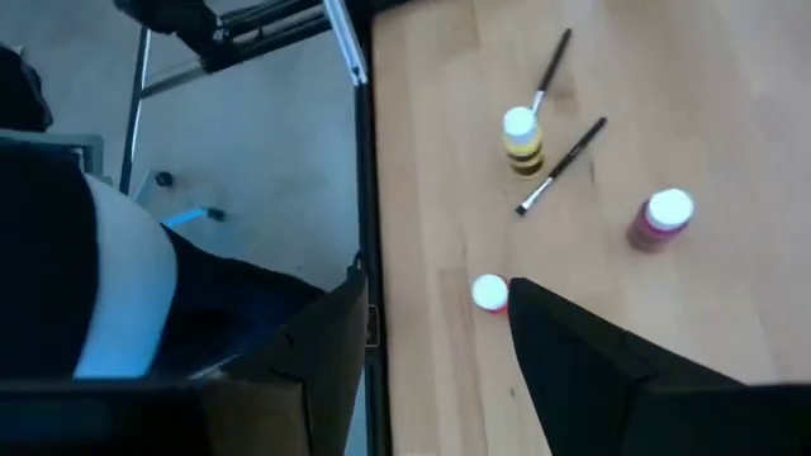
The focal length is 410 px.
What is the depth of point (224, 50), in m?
0.629
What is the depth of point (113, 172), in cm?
204.0
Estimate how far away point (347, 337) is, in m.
0.080
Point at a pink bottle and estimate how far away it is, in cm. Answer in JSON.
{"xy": [660, 222], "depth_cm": 29.4}
